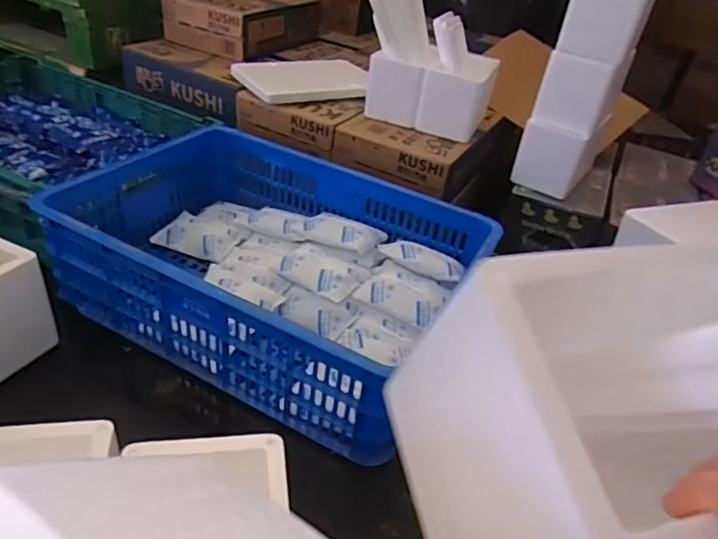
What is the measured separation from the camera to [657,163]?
4.275ft

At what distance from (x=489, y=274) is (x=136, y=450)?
38.8cm

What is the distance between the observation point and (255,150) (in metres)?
1.007

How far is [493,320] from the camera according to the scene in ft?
0.861

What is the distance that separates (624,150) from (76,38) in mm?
1420

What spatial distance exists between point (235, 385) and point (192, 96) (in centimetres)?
85.9

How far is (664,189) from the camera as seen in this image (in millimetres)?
1218

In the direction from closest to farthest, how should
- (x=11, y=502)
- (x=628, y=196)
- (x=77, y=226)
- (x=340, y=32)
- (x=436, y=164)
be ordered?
(x=11, y=502) → (x=77, y=226) → (x=436, y=164) → (x=628, y=196) → (x=340, y=32)

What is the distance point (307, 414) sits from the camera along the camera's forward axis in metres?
0.696

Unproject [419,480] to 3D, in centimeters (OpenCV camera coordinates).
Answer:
(3.8, 13.5, 34.1)

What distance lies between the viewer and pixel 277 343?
655 mm

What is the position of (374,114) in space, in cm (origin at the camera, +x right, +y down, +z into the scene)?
(3.5, -34.3, 117.8)

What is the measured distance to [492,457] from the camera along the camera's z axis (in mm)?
275

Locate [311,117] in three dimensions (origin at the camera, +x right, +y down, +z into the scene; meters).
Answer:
(-0.104, -0.329, 1.154)

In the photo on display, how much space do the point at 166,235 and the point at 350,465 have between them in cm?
55.6

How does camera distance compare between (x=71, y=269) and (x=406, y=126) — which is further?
(x=406, y=126)

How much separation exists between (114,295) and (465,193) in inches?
34.32

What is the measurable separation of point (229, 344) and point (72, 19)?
110.6 cm

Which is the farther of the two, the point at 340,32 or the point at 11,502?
the point at 340,32

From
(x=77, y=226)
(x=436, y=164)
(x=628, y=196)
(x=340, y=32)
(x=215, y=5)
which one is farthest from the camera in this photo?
(x=340, y=32)

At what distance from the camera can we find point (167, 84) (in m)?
1.348

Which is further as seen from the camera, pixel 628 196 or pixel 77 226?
pixel 628 196

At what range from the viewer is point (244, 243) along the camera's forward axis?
97.1cm
